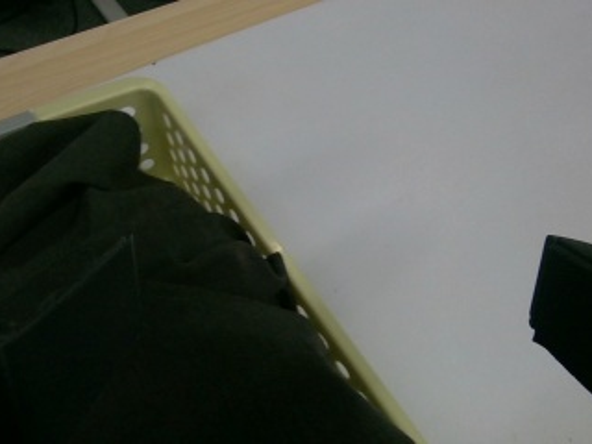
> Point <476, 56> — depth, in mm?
Point <476, 56> sits about 394 millimeters away.
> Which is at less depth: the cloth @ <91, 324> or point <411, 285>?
Pretty sure it's the cloth @ <91, 324>.
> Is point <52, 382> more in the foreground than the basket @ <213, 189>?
Yes
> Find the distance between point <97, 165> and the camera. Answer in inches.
Depth: 7.3 inches.
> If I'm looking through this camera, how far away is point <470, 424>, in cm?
Around 23.6 centimeters.
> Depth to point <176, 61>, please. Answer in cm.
Roughly 35.4 centimeters from the viewpoint.
